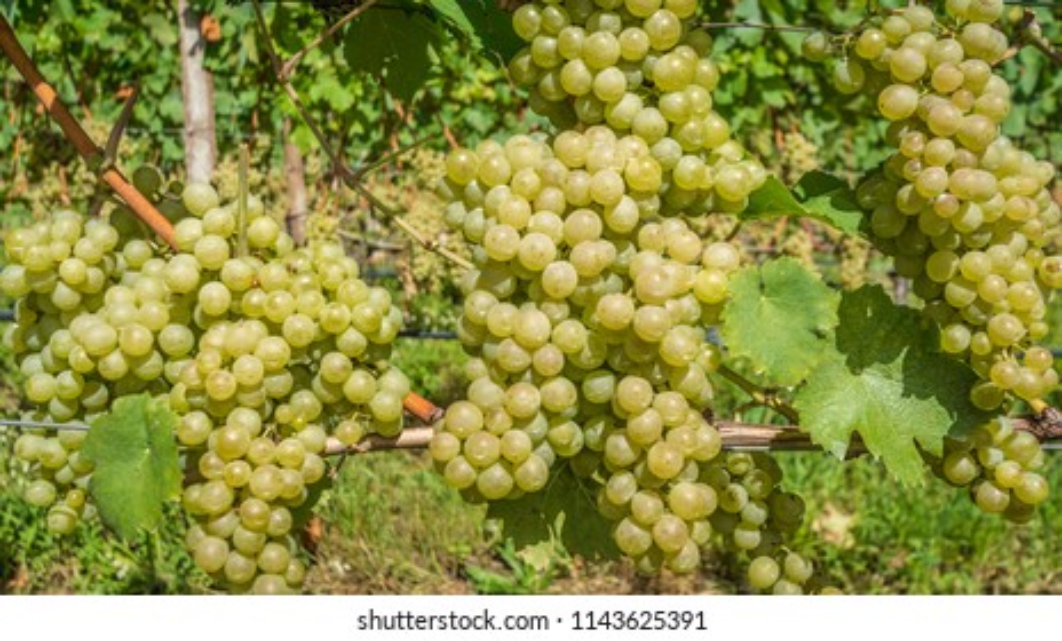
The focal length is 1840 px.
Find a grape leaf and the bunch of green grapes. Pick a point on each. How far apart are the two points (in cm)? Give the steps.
Grape leaf: at (886, 388), depth: about 78.4 cm
Bunch of green grapes: at (999, 470), depth: about 78.5 cm
Offset in the image plane: about 6.0 cm
Depth offset = 78.5 - 78.4 = 0.1 cm
Distance = sqrt(offset in the image plane^2 + depth offset^2) = sqrt(6.0^2 + 0.1^2) = 6.0 cm
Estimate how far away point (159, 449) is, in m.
0.785
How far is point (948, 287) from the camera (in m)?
0.760
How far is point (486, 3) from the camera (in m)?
0.840
